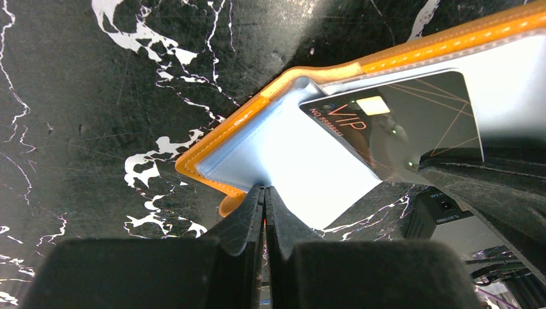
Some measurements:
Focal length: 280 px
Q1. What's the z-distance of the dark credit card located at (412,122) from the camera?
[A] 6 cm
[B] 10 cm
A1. [B]

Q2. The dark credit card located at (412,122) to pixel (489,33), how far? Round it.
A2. 4 cm

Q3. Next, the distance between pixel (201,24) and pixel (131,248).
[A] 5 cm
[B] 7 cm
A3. [B]

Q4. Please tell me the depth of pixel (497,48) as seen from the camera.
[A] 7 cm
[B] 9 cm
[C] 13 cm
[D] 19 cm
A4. [A]

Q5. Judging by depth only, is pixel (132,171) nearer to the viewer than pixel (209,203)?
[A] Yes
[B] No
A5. [A]

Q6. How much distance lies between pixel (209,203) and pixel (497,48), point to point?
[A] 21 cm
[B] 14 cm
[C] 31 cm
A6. [B]

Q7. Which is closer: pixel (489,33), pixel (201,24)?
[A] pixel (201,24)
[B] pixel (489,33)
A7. [B]

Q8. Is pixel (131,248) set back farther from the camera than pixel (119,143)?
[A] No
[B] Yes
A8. [A]

